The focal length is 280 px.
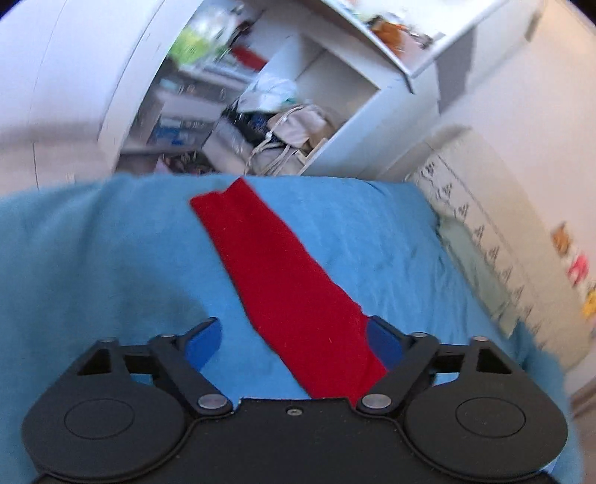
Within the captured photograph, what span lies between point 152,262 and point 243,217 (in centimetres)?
9.5

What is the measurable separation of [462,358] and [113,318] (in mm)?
168

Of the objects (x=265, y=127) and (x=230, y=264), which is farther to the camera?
(x=265, y=127)

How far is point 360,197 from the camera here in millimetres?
515

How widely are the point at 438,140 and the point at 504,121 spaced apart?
0.495 metres

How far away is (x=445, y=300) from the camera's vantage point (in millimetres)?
602

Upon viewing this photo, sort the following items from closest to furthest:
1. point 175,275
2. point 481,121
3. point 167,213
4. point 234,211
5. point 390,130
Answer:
1. point 175,275
2. point 167,213
3. point 234,211
4. point 390,130
5. point 481,121

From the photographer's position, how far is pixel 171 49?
0.456 meters

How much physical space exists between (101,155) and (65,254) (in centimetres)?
73.7

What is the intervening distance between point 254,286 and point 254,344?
45mm

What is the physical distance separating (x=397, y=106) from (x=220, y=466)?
947 mm

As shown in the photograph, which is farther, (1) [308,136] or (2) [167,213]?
(1) [308,136]

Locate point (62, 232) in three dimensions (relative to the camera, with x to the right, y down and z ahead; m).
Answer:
(-0.150, -0.014, 0.128)

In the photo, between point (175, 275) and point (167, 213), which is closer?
point (175, 275)

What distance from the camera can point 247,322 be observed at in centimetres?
19.0

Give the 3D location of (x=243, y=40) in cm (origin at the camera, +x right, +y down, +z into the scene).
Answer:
(-17.4, -69.4, 67.6)

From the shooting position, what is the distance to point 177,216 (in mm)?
205

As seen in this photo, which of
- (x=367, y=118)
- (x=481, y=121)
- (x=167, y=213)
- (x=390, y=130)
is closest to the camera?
(x=167, y=213)

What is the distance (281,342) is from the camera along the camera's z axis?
19.3 cm

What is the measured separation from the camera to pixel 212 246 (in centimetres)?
20.9

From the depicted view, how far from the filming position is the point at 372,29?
0.533m

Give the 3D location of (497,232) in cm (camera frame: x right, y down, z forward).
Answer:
(113.4, -12.8, 125.6)

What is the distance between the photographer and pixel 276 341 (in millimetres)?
192
